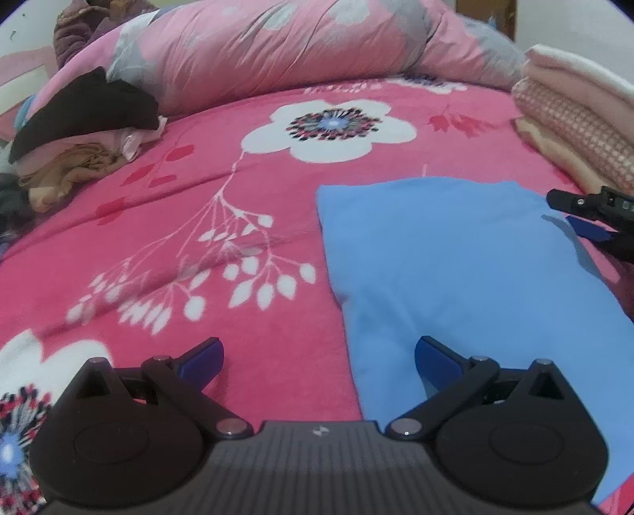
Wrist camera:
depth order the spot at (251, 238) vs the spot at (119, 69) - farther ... spot at (119, 69)
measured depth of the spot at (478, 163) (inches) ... 12.1
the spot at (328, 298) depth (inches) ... 7.2
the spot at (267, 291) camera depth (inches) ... 7.5
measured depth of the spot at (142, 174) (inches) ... 13.9
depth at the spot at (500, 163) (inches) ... 12.3
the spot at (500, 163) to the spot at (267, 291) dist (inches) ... 13.1
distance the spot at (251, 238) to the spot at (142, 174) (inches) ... 10.6
